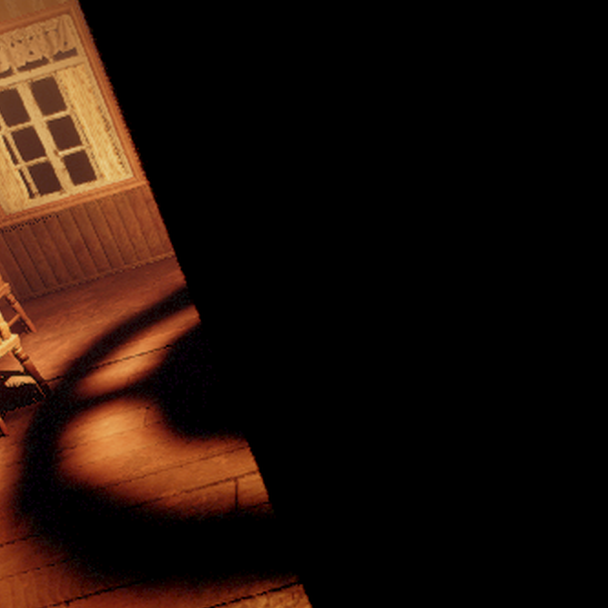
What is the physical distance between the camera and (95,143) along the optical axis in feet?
19.9

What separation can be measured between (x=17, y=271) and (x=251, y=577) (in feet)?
17.5

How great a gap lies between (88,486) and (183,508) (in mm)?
685

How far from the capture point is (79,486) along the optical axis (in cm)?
305

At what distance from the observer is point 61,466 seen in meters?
3.28

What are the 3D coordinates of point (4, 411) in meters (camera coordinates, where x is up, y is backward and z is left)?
(-0.80, -4.12, 2.17)

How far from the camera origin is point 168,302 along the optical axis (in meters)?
5.30

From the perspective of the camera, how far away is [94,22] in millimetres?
318

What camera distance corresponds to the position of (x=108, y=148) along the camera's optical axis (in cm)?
610

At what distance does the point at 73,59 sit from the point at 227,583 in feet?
17.2

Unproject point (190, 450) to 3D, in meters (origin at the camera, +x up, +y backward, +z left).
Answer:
(-0.82, -3.11, 0.63)

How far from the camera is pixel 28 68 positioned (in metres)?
25.3

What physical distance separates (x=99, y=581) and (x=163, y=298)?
3.31 metres

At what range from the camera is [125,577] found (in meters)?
2.36

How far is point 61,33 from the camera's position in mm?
5695

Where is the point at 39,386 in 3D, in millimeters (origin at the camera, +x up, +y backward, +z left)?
(-611, -4071, 1887)

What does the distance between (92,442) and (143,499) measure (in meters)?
0.79
